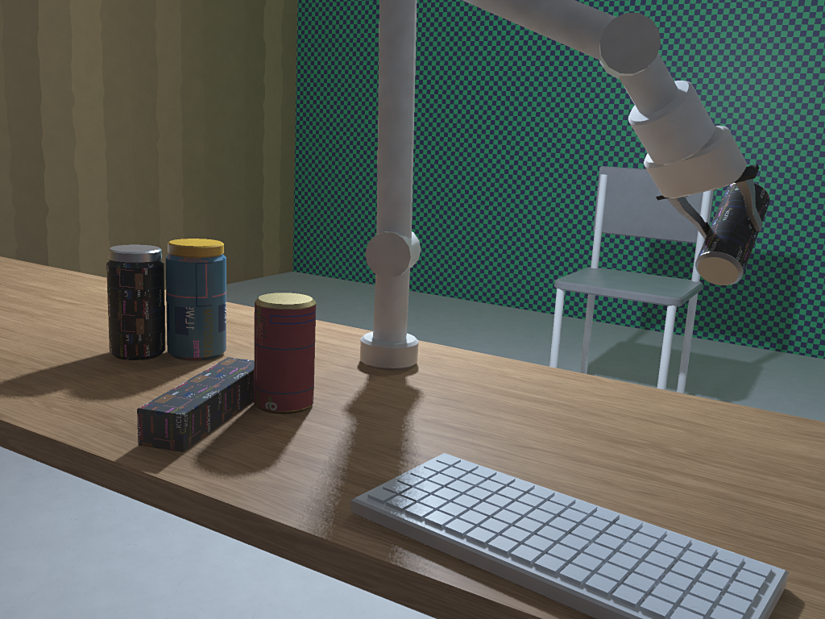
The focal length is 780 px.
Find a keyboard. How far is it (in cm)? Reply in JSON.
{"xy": [570, 546], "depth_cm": 56.4}
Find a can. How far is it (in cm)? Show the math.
Pixel: (284, 352)
Edge pixels: (283, 413), (285, 293)
Apparent size = √((285 - 283)² + (413 - 293)²) = 120 px
Real size ≈ 13.0 cm
Distance = focal length · real size / apparent size = 780 · 13.0 / 120 = 84.5 cm
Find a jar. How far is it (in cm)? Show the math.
Pixel: (196, 299)
Edge pixels: (195, 238), (195, 360)
Apparent size = 360 - 238 = 122 px
Real size ≈ 15.7 cm
Distance = focal length · real size / apparent size = 780 · 15.7 / 122 = 100.4 cm
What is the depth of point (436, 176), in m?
4.52
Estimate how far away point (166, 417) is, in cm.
72.6
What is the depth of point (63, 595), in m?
1.55
